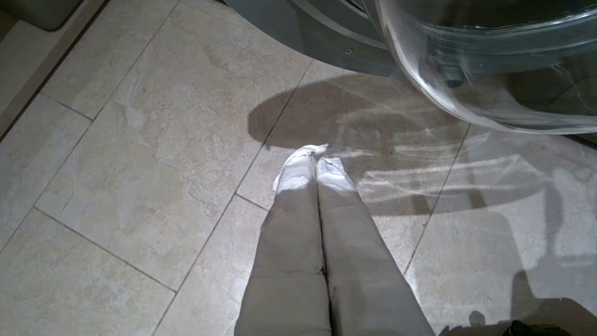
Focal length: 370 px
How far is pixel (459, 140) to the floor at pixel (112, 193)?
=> Approximately 678 mm.
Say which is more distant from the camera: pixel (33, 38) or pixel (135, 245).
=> Pixel (33, 38).
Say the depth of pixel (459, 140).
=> Approximately 736 mm.
